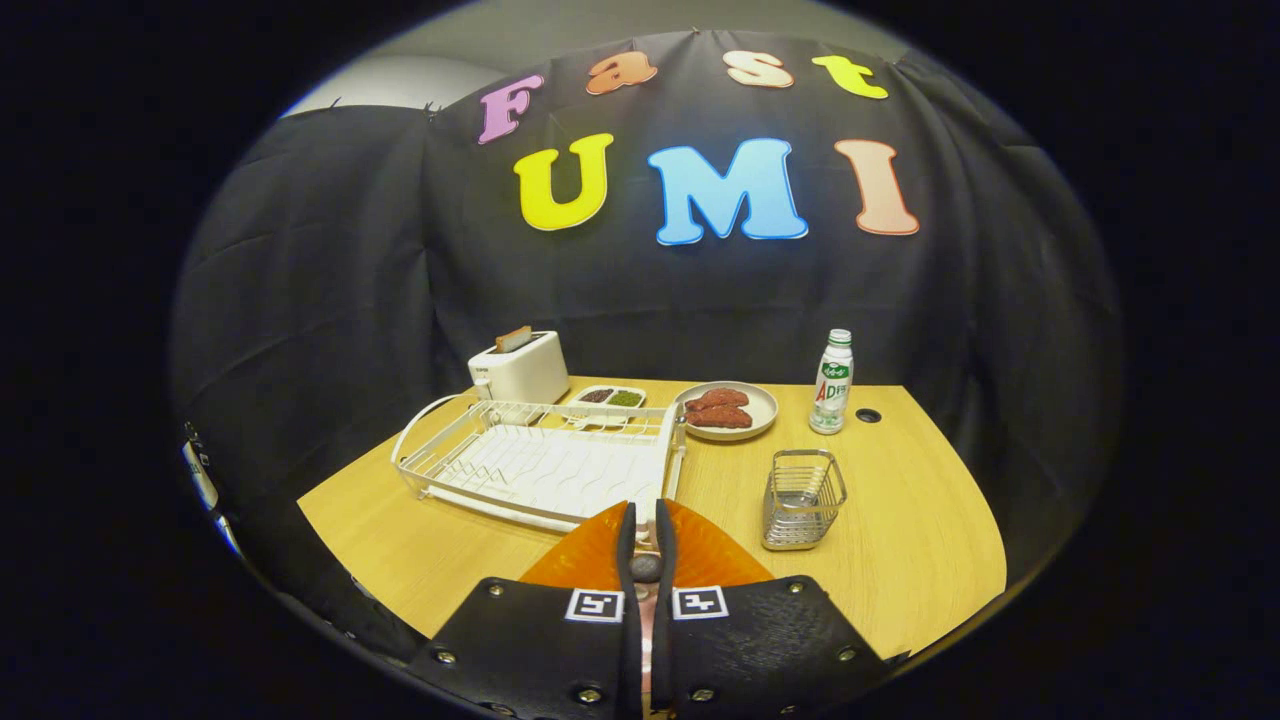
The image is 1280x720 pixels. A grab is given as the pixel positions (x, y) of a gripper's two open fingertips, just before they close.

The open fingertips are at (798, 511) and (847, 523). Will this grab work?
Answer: No

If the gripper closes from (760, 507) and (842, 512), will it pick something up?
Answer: Yes

